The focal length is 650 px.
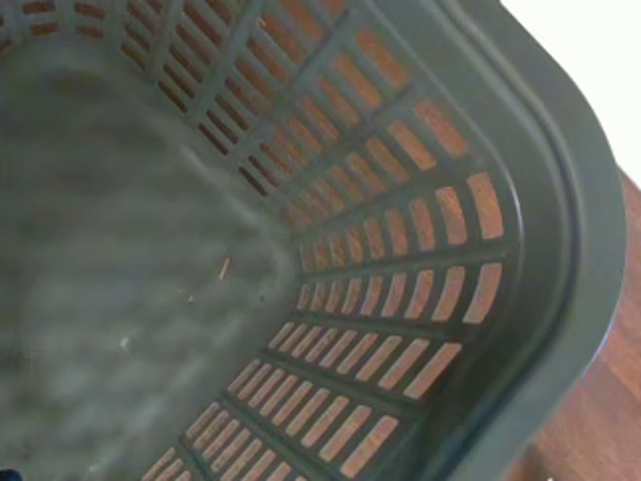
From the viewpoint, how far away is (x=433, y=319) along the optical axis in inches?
10.53

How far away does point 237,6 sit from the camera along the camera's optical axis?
0.948ft

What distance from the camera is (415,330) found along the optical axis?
0.902 ft

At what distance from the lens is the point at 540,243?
0.220 meters

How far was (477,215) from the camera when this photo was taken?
254 millimetres

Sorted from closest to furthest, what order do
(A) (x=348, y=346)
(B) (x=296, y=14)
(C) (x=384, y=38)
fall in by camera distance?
(C) (x=384, y=38) → (B) (x=296, y=14) → (A) (x=348, y=346)

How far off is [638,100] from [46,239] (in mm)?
450

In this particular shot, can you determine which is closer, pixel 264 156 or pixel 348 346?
pixel 348 346

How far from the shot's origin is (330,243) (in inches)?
15.53

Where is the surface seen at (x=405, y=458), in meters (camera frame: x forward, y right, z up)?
(0.204, 0.028, -0.071)

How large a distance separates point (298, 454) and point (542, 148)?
0.508ft

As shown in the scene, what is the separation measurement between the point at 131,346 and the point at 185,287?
0.050 m

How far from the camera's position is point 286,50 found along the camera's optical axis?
0.287 metres

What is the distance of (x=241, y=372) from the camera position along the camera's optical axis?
416mm

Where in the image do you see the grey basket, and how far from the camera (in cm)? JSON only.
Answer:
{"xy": [374, 275], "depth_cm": 34.3}

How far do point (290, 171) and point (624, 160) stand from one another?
13.88 inches

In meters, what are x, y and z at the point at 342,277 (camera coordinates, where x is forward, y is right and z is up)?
(0.378, 0.013, -0.022)

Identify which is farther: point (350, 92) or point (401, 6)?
point (350, 92)
